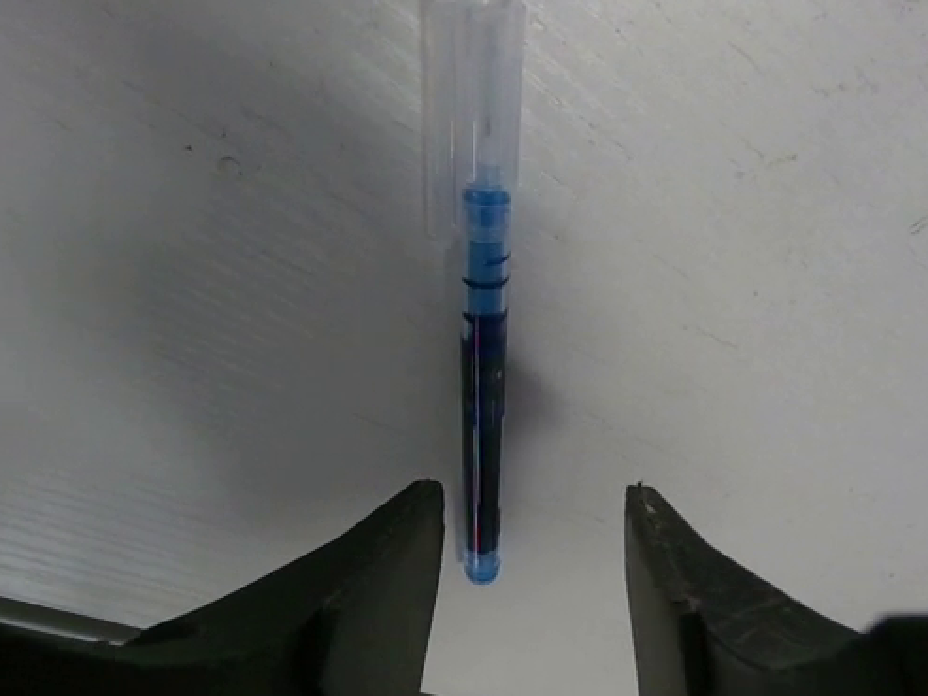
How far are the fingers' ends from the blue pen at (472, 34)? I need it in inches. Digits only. 3.3
